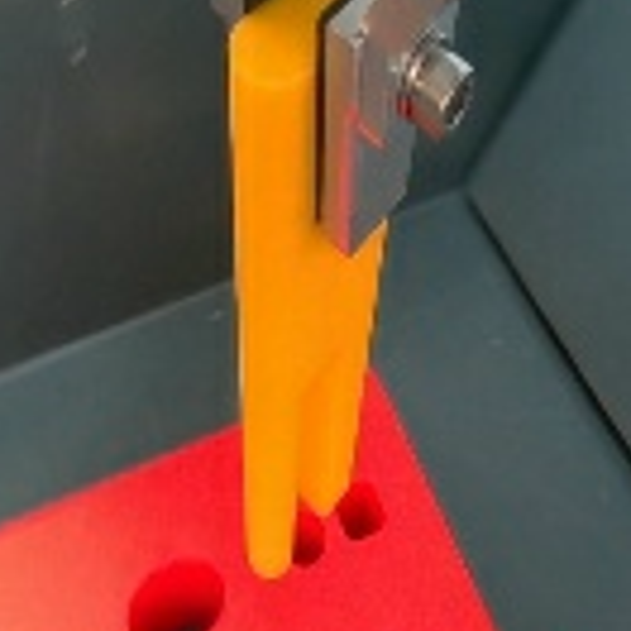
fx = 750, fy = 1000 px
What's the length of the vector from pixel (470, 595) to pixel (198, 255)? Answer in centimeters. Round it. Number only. 20
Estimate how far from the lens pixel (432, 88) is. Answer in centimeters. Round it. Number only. 12
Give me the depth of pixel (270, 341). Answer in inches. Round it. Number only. 7
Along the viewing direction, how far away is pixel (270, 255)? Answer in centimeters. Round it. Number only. 15
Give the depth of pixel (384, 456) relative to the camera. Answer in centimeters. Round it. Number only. 32
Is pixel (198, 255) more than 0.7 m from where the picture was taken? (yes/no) No
